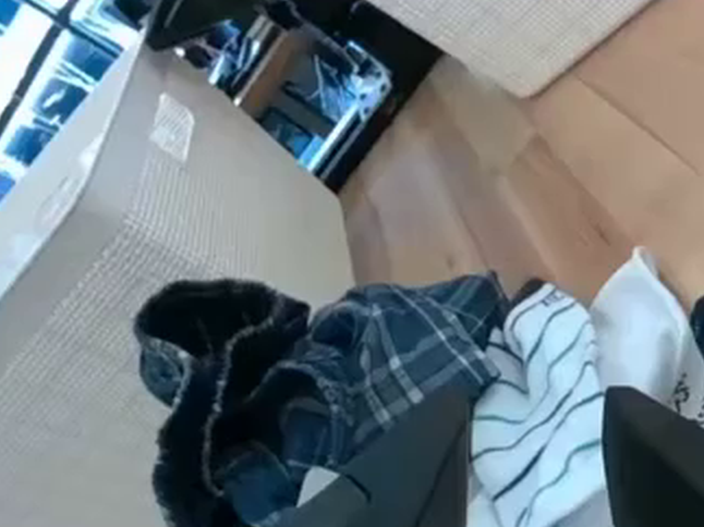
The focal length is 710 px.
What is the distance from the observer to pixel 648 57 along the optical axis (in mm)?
394

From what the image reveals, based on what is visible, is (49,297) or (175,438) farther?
(49,297)

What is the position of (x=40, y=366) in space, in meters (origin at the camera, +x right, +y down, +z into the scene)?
(-0.173, 0.059, 0.432)

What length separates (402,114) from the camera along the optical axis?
2.417 ft

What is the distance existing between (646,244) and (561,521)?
0.454 feet

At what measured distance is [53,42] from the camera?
4141 mm

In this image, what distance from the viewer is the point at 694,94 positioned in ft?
1.116

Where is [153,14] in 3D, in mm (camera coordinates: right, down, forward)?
(-143, -185, 565)

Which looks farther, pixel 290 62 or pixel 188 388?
pixel 290 62

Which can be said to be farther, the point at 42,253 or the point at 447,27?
the point at 447,27

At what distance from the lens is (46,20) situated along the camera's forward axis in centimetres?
410.9

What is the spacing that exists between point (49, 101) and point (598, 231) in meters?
4.362

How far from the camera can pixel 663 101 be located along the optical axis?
360 mm

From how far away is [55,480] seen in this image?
0.492 m

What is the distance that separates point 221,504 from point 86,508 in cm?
27.1

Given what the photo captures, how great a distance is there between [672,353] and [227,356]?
0.182m

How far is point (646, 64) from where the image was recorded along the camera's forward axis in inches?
15.43

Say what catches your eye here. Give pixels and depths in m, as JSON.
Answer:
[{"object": "socks", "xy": [567, 397], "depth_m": 0.289}]
